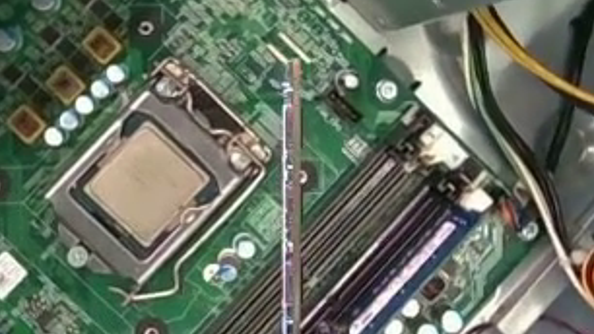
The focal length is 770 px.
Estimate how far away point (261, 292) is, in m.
0.264
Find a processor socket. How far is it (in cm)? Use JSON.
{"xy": [173, 167], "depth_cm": 26.2}
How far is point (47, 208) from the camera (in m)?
0.265
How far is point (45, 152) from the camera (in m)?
0.265
